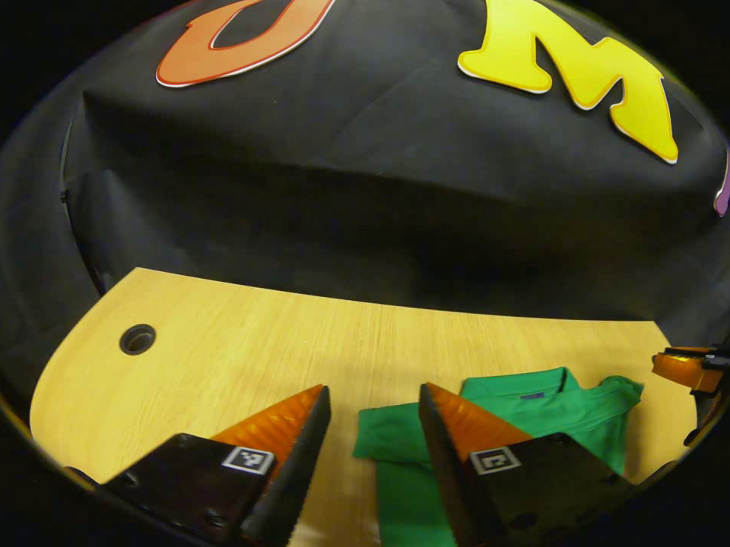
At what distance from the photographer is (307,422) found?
8.0cm

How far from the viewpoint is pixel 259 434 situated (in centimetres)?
6.6

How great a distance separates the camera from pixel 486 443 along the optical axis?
5.9cm

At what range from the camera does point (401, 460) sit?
0.140 metres

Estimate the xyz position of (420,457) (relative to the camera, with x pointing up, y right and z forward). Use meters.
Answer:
(-0.171, 0.039, 0.140)

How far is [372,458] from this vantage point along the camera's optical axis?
14.5 cm

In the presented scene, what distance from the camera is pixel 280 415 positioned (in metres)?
0.082

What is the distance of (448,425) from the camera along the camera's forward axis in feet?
0.253

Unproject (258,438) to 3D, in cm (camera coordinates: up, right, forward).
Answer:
(-6.7, -4.1, 6.3)

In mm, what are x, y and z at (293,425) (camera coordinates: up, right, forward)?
(-67, -30, 75)

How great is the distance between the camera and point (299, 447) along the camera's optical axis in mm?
63

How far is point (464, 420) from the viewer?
0.258 ft
